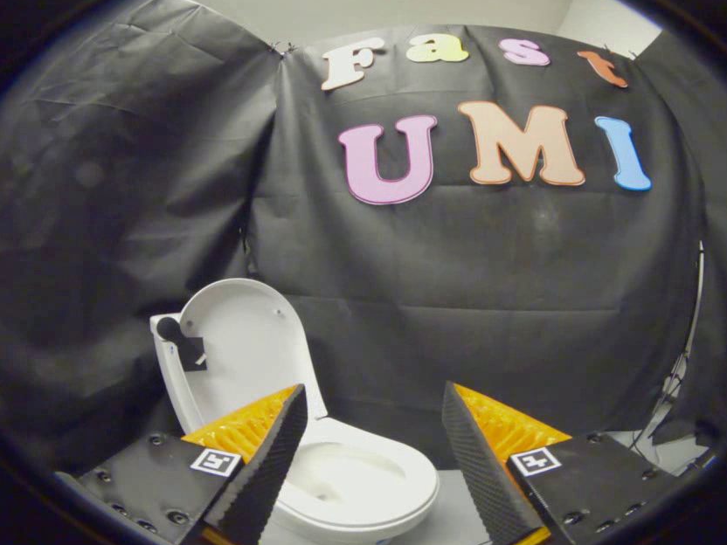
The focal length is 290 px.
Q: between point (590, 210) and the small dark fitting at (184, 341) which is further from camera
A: point (590, 210)
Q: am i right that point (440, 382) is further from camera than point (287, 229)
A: no
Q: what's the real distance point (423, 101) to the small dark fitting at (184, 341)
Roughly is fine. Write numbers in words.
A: nine hundred five millimetres
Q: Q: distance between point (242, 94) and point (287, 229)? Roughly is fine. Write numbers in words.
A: six hundred sixty-two millimetres
